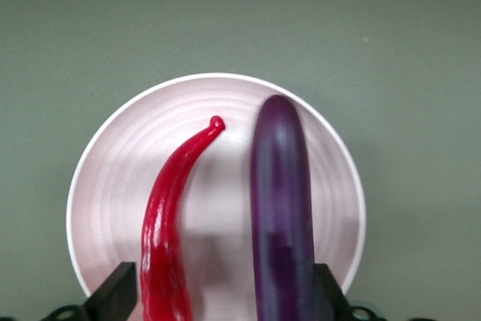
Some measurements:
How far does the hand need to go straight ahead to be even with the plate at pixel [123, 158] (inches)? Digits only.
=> 2.1
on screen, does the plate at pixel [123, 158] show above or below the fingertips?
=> above
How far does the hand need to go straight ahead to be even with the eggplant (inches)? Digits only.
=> 0.4
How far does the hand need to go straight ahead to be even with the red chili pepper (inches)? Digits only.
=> 1.1
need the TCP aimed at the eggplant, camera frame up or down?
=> up
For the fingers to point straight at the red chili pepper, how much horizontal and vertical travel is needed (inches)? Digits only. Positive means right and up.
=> [-1.6, -1.2]
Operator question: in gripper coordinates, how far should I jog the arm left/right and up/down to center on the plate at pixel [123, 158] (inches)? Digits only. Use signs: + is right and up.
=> [-2.9, 2.1]
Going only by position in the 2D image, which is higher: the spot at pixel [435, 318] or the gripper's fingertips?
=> the gripper's fingertips
